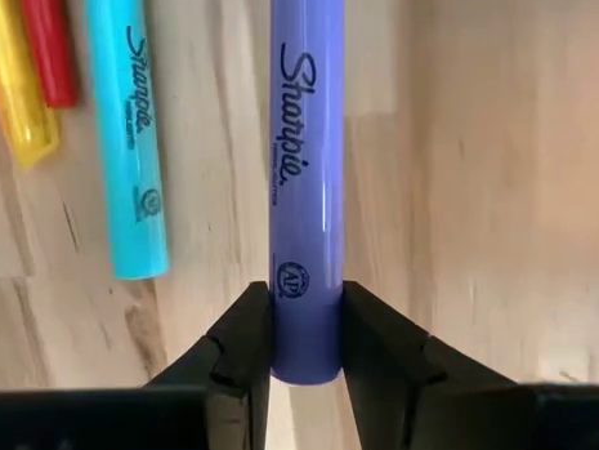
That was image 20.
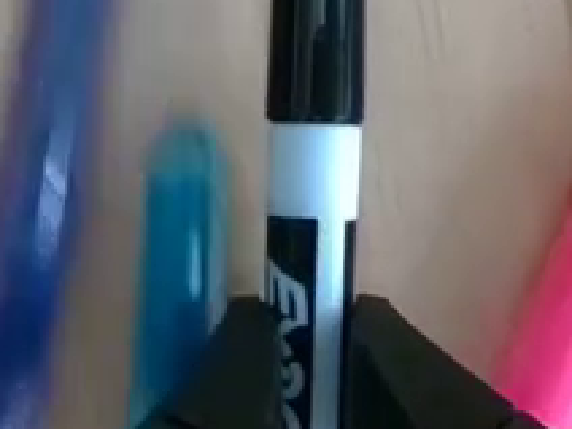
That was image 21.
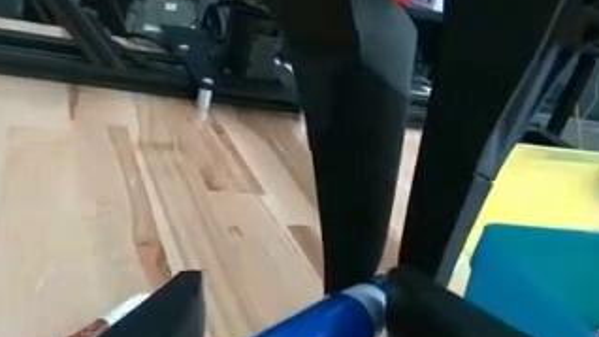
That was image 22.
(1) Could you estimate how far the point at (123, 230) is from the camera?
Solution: 342 mm.
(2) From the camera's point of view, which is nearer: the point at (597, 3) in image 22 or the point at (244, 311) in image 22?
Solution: The point at (597, 3) in image 22.
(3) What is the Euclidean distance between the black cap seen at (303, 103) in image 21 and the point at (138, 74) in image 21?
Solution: 29 mm.
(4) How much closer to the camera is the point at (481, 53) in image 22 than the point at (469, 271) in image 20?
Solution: 31 mm.
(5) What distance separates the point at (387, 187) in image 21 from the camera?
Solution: 123 mm.
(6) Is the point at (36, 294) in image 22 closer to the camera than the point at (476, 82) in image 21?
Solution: No.
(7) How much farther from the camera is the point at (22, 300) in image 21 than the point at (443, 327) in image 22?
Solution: 26 mm.
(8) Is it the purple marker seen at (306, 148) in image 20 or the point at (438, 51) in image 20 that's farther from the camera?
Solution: The point at (438, 51) in image 20.
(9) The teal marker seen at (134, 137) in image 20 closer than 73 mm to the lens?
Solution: No.
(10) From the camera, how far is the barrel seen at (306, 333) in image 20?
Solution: 92 mm.
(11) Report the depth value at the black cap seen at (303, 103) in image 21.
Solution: 99 mm.
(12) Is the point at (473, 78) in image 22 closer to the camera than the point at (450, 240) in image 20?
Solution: Yes.
